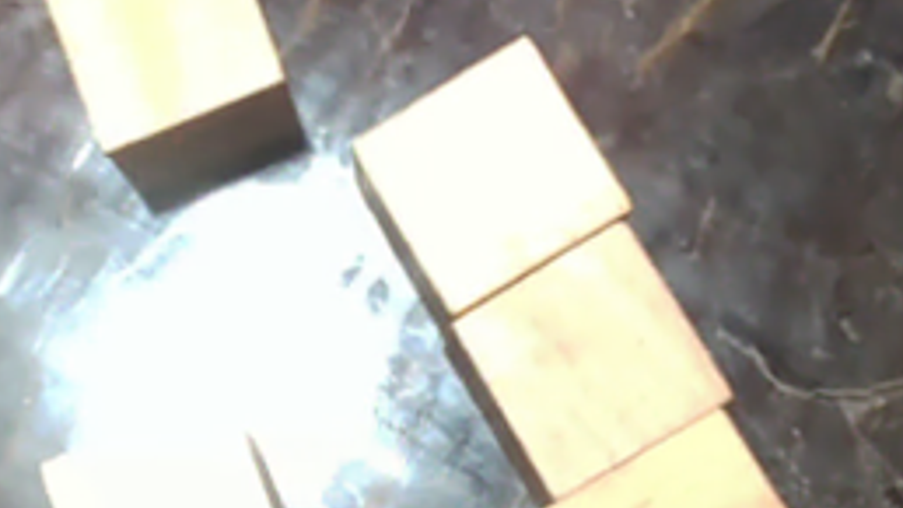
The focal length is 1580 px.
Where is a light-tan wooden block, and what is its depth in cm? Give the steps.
Pixel: (491, 183)
Endpoints: (396, 232), (579, 121)
Span in the image = √((579 - 396)² + (232 - 121)²) = 214 px
Physical span ≈ 3.1 cm
Depth = focal length · physical span / span in the image = 1580 · 3.1 / 214 = 22.9 cm
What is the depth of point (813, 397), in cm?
25.1
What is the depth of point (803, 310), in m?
0.252
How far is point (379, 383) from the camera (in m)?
0.256
